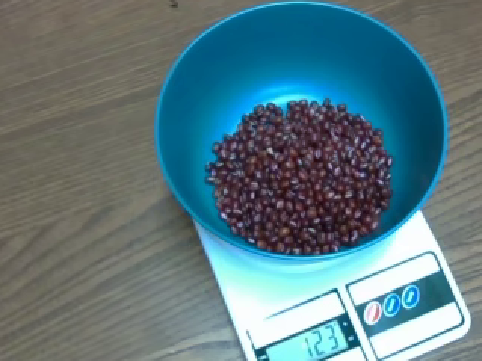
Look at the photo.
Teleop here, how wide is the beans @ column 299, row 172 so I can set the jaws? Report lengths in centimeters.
about 12.3 centimeters
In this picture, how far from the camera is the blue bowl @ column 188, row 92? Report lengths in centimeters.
about 30.3 centimeters
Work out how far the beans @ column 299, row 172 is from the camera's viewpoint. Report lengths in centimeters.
about 32.5 centimeters
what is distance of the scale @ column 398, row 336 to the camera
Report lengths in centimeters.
about 33.2 centimeters
